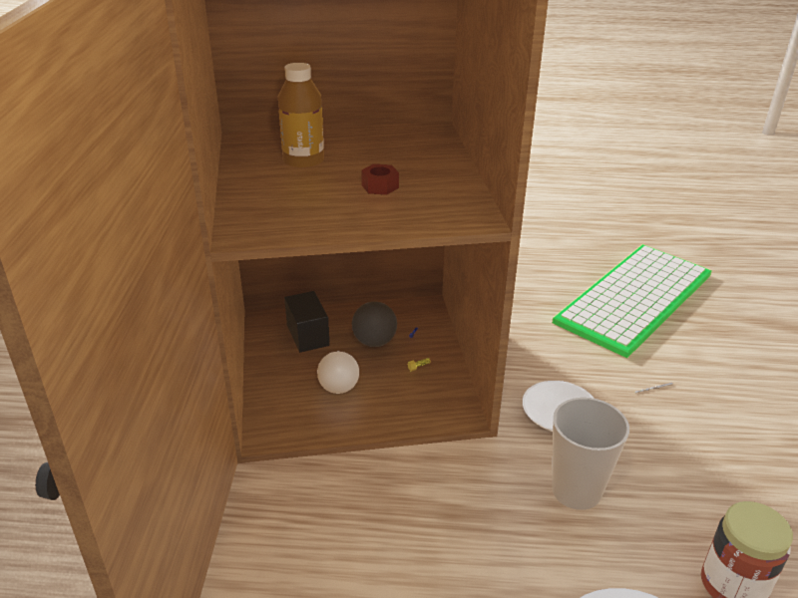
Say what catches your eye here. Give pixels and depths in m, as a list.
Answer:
- box (307, 321): 1.091 m
- jar (747, 552): 0.745 m

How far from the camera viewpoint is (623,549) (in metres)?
0.854

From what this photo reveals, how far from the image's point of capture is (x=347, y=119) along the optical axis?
1.049m

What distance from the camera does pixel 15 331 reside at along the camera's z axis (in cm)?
42.4

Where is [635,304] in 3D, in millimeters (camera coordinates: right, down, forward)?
(376, 9, 1215)

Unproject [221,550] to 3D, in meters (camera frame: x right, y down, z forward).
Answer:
(-0.196, 0.279, 0.847)

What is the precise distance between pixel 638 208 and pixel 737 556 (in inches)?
34.98

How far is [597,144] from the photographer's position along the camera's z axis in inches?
69.84

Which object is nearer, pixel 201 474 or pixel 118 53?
pixel 118 53

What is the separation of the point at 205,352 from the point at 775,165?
4.620ft

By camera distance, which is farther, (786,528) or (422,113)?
(422,113)

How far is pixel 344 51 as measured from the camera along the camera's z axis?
99.6 centimetres

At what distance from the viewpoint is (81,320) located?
495mm

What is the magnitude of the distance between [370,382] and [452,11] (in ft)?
1.658

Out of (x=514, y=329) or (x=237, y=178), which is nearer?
(x=237, y=178)

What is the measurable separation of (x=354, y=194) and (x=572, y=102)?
1.277 meters

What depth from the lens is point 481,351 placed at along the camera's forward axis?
1.001 metres

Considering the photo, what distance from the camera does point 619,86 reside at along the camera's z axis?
6.883 feet
